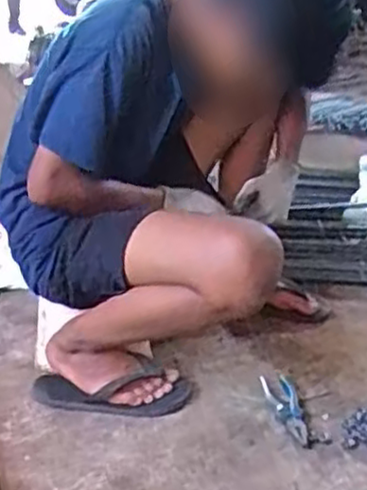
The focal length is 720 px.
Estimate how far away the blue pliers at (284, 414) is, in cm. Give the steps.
Opposite edges: (260, 376), (307, 446)
Actual size across the view ≈ 13.9 cm
Size in pixels = √((307 − 260)² + (446 − 376)²) = 84 px
Distance = focal length × actual size ÷ size in pixels = 720 × 13.9 ÷ 84 = 119.1 cm
